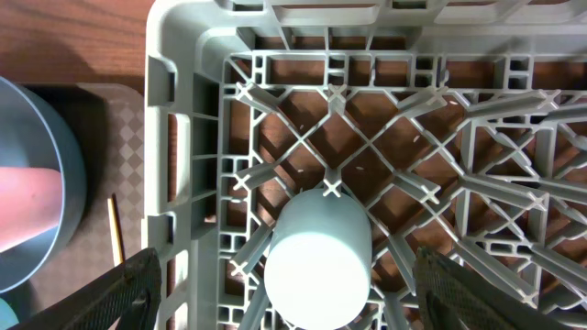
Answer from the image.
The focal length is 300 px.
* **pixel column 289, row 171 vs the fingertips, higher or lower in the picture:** higher
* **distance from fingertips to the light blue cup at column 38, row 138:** 32.9 cm
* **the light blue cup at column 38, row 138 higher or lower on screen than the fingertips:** higher
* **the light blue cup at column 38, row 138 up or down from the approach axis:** down
